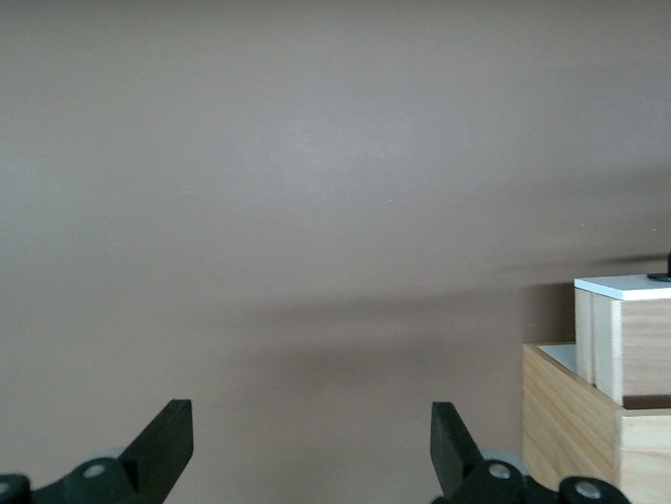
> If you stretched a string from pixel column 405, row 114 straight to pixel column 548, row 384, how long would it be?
382 mm
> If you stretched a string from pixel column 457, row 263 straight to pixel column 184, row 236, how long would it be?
374 mm
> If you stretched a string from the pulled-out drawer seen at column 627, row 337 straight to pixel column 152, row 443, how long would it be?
408 mm
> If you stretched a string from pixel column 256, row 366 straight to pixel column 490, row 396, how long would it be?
331 mm
